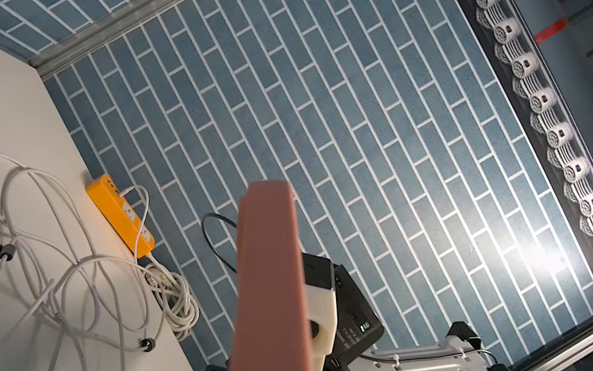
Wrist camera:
Comparing pixel (275, 18) and pixel (82, 221), the more distant object is pixel (275, 18).
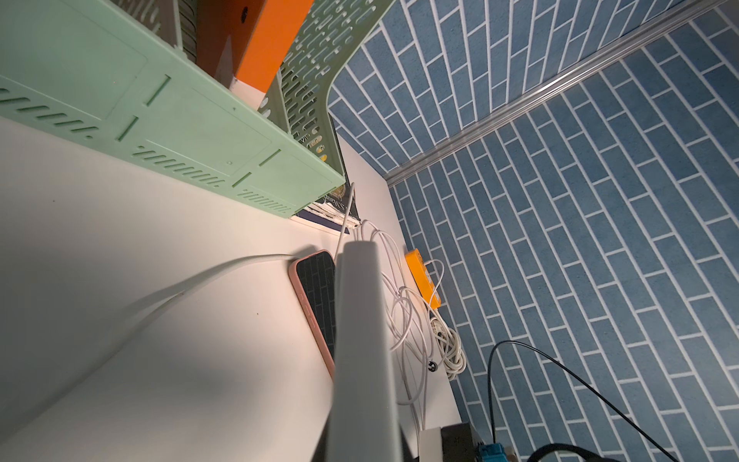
Comparing pixel (221, 191) and pixel (382, 241), the more distant object is pixel (382, 241).
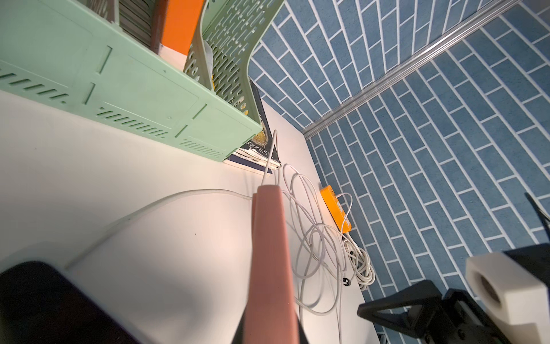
Comparing pixel (300, 160) and pixel (116, 147), the more distant object is pixel (300, 160).
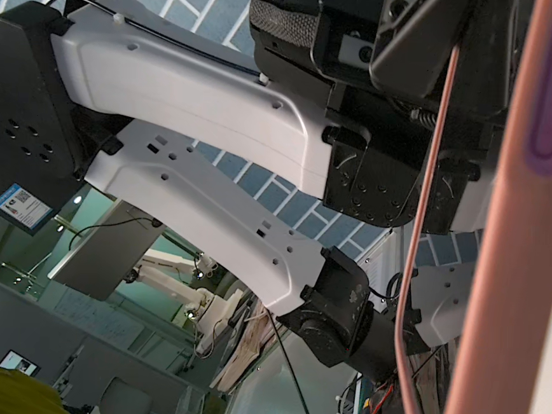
Comparing pixel (260, 86) and pixel (210, 199), the more distant object is pixel (210, 199).
